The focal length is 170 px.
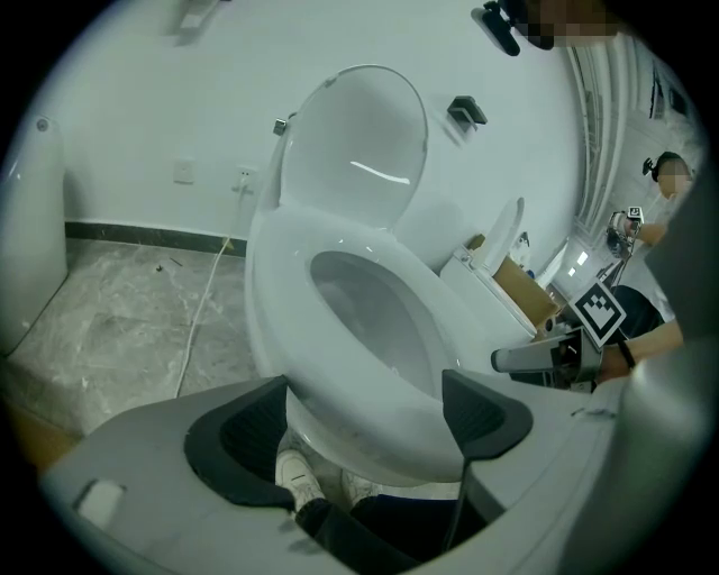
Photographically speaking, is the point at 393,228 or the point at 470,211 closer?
the point at 393,228

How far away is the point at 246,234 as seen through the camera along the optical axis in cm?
63.1

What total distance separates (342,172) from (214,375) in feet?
2.048

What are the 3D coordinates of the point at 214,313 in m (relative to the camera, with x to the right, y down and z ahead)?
(-0.504, 0.088, 0.466)

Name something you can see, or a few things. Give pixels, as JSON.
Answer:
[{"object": "seat", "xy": [281, 326]}]

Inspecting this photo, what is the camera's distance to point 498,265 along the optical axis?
0.913 meters

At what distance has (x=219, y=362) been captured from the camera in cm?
38.4

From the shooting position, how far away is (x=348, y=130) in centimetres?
28.9

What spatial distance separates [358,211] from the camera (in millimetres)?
405

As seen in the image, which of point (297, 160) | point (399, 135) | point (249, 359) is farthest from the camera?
point (249, 359)

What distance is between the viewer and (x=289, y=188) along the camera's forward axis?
30.3 cm

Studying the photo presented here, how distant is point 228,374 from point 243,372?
0.140ft

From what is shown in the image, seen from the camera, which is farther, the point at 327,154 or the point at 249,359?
the point at 249,359

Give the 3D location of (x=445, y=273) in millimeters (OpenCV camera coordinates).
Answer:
(504, -90, 970)

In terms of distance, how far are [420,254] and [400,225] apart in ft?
1.005

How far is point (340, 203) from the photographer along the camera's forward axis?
0.376 meters

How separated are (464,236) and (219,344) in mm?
1485

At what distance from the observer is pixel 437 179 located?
2.433ft
